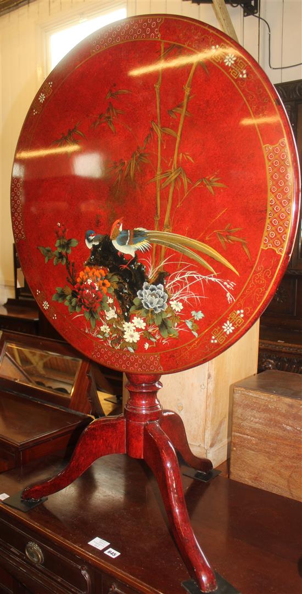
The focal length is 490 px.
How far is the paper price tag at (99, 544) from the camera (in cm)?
101.6
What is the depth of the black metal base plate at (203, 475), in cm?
132.9
